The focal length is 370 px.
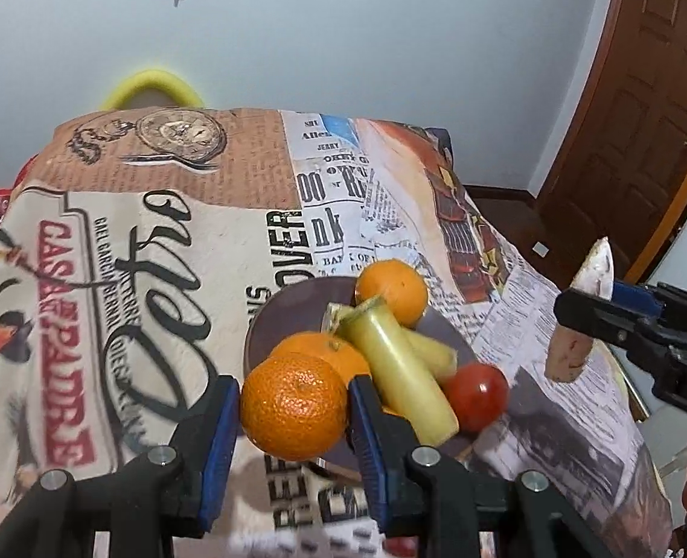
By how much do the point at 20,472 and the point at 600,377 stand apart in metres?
0.54

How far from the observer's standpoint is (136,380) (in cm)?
21.9

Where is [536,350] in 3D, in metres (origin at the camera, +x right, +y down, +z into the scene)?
(0.204, 0.071, 0.347)

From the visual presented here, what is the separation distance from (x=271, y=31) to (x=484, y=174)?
1.35 m

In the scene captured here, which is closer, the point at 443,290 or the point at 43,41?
the point at 443,290

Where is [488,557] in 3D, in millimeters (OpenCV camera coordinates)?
(103, 180, 181)

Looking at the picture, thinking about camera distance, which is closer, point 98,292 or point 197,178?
point 98,292

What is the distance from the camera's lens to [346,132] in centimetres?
54.0

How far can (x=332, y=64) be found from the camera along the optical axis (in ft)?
3.86

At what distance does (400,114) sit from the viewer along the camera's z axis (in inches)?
56.39

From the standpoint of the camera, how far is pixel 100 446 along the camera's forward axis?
0.18 meters

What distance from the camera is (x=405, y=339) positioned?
0.803 ft

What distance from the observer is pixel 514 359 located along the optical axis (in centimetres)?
33.0

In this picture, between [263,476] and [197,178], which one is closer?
[263,476]

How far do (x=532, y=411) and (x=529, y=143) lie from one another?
2.03 meters

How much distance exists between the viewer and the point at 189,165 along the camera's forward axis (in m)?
0.41

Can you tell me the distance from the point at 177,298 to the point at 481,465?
27.7 centimetres
